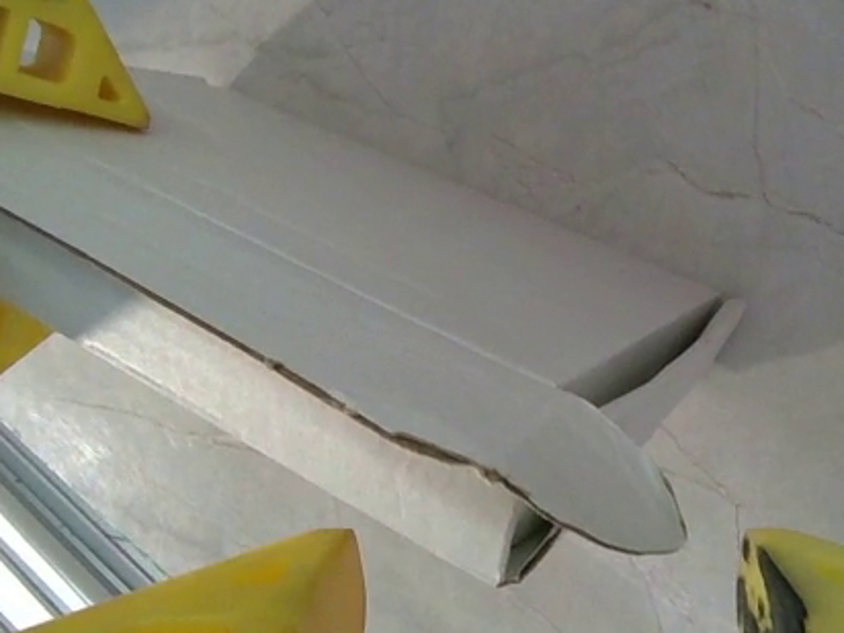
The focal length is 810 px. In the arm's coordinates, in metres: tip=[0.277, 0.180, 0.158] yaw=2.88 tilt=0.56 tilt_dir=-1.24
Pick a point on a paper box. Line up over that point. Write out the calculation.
Paper box: at (359, 328)
Going straight down, the gripper lands at: (715, 386)
Gap right in the image ~ -0.036 m
Gap up in the image ~ 0.027 m
Image right, in the arm's axes = (cos(yaw), sin(yaw)) = (cos(2.88), sin(2.88)) = (-0.966, 0.259)
Image up, in the arm's axes = (-sin(yaw), cos(yaw)) = (-0.259, -0.966)
Move = gap right * image right + gap up * image up = -0.036 * (-0.966, 0.259) + 0.027 * (-0.259, -0.966) = (0.028, -0.035) m
Goal = tip + move = (0.277, 0.180) + (0.028, -0.035) = (0.305, 0.145) m
Length of the move = sqrt(0.028**2 + (-0.035)**2) = 0.045 m
Lined up to begin with (within 0.02 m)? 0.045 >= 0.02, so no
